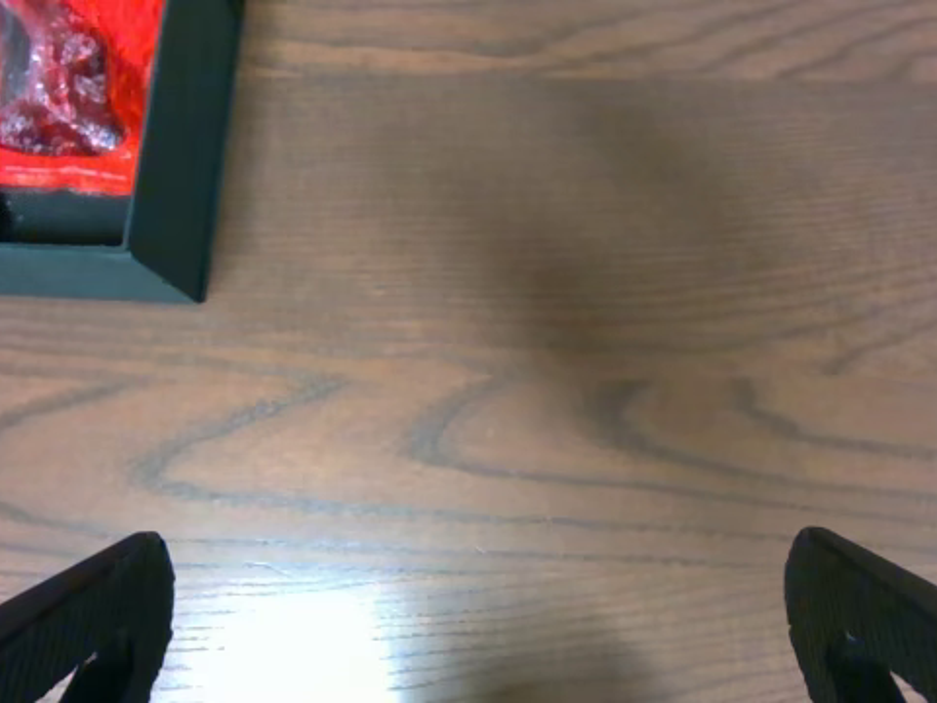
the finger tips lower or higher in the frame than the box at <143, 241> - lower
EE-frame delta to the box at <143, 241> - left 14 cm, up 0 cm, forward 19 cm
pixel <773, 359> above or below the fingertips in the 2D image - above
